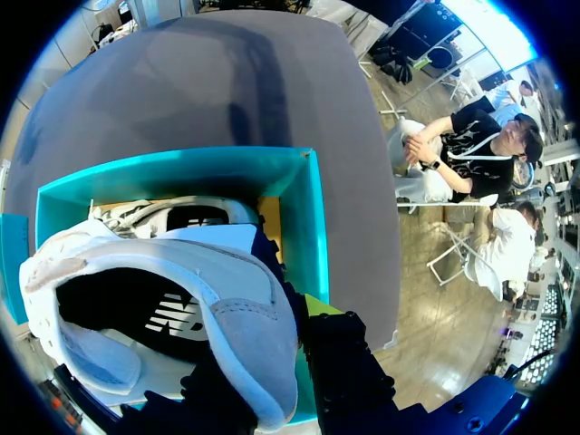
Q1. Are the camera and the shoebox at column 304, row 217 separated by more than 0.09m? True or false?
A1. true

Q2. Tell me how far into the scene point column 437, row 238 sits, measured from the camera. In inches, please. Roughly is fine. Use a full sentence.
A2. From where the picture was taken, point column 437, row 238 is about 55in away.

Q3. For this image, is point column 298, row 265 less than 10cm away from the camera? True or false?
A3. false

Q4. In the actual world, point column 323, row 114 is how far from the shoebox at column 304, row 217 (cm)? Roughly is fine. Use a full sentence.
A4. The distance of point column 323, row 114 from the shoebox at column 304, row 217 is about 25cm.

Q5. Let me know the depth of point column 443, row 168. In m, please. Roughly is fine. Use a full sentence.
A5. Point column 443, row 168 lies at roughly 0.60m from the camera.

